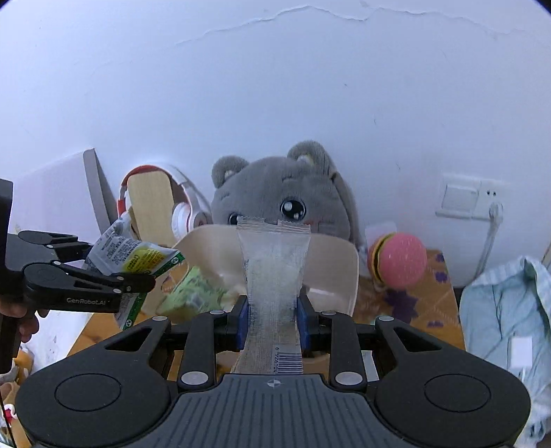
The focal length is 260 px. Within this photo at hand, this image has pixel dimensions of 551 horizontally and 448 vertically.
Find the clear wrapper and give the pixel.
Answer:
[273,273]

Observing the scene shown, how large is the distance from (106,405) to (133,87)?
22.87 inches

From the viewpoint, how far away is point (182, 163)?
512mm

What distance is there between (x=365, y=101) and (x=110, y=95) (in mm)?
532

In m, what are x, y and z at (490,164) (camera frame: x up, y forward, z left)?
(0.109, 0.320, -0.363)

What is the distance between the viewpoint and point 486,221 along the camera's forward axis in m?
0.373

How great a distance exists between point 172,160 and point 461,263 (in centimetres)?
66.6

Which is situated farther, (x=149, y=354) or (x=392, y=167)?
(x=392, y=167)

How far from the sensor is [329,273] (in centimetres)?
42.1

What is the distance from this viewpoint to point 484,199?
1.149ft

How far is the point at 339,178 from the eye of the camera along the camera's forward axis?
0.427 m

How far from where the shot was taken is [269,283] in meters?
0.124

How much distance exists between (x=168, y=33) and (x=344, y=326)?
0.541 metres

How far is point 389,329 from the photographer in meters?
0.077

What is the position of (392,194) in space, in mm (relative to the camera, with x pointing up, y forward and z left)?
(56, 436, -211)

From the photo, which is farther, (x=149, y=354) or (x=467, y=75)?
(x=467, y=75)

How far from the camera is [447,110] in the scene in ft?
1.029
